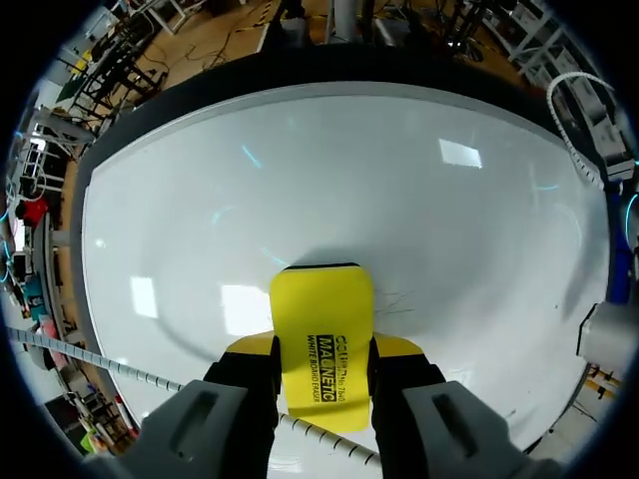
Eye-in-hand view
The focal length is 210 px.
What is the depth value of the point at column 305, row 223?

About 12.2 cm.

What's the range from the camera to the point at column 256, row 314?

Depth: 12.4 cm.

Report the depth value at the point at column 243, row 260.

Roughly 12.4 cm from the viewpoint.

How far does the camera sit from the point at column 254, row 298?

12.4 cm or so.

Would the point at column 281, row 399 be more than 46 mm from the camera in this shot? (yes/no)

yes

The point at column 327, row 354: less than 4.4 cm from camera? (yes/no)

no

